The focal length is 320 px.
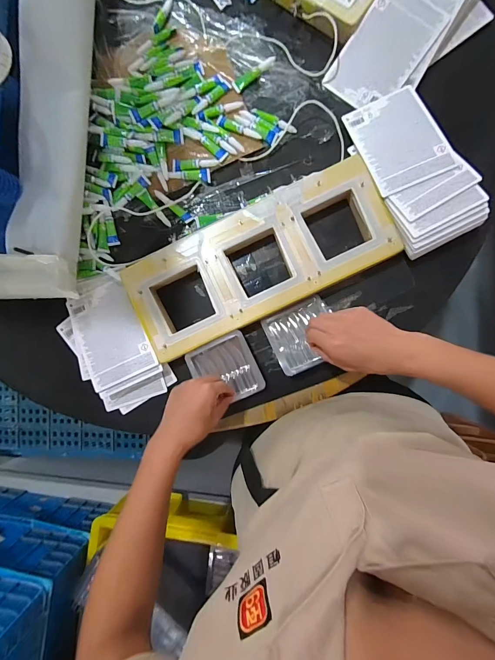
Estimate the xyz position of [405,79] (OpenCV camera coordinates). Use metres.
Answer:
(0.253, -0.401, 0.506)

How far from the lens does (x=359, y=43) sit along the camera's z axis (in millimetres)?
512

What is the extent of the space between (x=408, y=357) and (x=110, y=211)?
20.49 inches

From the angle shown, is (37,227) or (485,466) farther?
(37,227)

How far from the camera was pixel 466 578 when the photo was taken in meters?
0.160

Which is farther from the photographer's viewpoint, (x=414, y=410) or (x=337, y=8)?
(x=337, y=8)

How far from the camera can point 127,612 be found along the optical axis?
0.324m

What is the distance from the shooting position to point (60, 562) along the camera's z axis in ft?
1.782

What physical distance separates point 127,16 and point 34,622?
100.2 cm

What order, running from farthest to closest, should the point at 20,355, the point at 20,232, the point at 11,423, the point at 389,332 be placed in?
the point at 11,423 > the point at 20,355 > the point at 20,232 > the point at 389,332

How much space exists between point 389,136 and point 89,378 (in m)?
0.623

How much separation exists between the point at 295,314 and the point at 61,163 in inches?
16.77

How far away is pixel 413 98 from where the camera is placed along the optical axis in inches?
19.70

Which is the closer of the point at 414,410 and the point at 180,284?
the point at 414,410

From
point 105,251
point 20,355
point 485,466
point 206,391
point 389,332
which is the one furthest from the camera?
point 20,355

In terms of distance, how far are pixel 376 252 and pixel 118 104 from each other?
19.55 inches

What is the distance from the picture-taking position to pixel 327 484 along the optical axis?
27.9 centimetres

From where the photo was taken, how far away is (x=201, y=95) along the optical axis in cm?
53.5

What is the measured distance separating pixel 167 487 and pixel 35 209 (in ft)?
1.449

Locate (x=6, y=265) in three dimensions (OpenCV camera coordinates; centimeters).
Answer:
(-36.9, -9.9, 48.5)

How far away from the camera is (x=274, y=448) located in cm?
45.0

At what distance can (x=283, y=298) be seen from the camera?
0.500 meters

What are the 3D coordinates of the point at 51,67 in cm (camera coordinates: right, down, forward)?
(-28.6, -38.4, 46.2)
